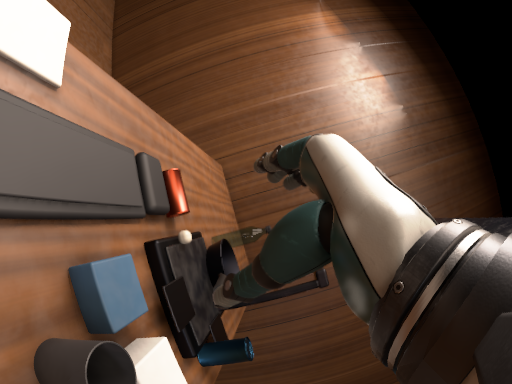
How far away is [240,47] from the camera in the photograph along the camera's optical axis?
5.286 feet

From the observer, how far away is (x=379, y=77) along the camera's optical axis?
58.66 inches

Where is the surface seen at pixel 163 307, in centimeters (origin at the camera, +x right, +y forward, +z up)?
(-18.1, 42.5, -22.6)

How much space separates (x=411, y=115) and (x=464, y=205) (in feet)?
2.518

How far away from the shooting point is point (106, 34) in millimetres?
1668

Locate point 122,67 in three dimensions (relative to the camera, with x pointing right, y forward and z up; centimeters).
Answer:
(-113.8, 171.3, 106.1)

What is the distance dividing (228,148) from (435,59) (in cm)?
184.5

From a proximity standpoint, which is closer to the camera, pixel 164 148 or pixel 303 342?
pixel 164 148

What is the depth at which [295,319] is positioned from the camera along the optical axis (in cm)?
141.1

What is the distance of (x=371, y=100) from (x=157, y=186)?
1.526m

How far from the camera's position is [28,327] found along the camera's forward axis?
147 mm

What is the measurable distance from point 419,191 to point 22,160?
1.810 metres

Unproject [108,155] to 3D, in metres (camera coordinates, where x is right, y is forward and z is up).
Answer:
(-0.248, 0.363, 0.061)

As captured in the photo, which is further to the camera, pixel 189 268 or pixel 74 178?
pixel 189 268

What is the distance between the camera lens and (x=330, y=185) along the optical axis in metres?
0.102

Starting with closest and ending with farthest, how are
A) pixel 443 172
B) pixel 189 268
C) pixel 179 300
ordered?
1. pixel 179 300
2. pixel 189 268
3. pixel 443 172

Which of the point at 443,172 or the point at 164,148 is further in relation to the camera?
the point at 443,172

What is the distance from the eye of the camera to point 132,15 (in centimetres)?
177.8

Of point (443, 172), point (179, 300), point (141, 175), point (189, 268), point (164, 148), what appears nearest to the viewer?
point (179, 300)

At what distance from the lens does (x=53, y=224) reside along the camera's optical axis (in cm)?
23.5

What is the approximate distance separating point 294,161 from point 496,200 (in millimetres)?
2217

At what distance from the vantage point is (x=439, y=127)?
4.640 feet

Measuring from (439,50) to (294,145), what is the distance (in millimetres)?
2335
